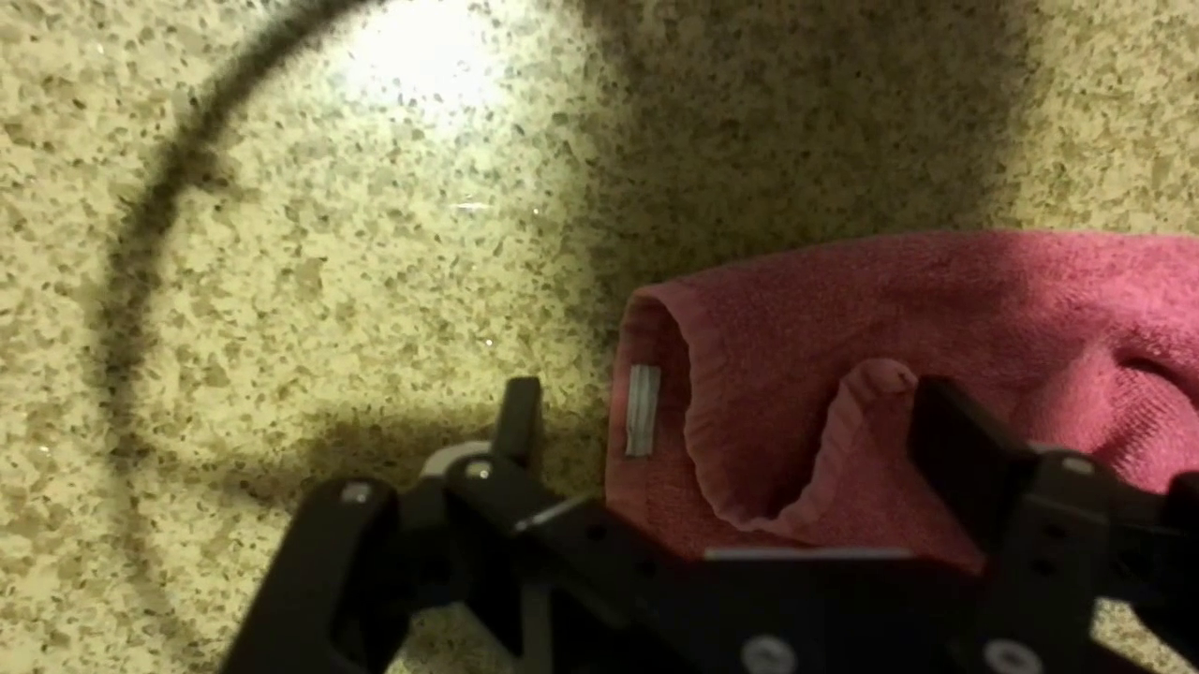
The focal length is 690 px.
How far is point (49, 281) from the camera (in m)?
0.18
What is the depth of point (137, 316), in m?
0.19
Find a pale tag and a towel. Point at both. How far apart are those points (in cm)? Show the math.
Pale tag: pixel (643, 410), depth ≈ 21.6 cm
Towel: pixel (946, 290), depth ≈ 22.6 cm
Gap in the image plane ≈ 10.7 cm
Depth gap = 22.6 - 21.6 = 1.0 cm
Total distance = √(gap in the image plane² + depth gap²) = √(10.7² + 1.0²) = 10.7 cm
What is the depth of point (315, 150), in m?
0.19
